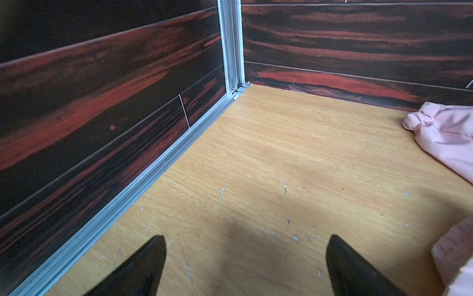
where's the cuff seen at (419,120) from the tool tip, lateral vertical and depth right 290 mm, then up 9 mm, then forward 199 mm
